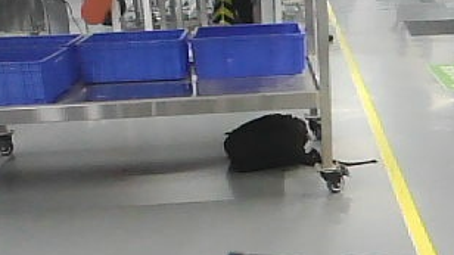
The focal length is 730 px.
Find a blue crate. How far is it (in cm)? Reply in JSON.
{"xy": [230, 50], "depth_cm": 275.3}
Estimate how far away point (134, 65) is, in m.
2.74
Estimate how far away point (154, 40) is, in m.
2.87
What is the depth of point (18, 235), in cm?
231.6
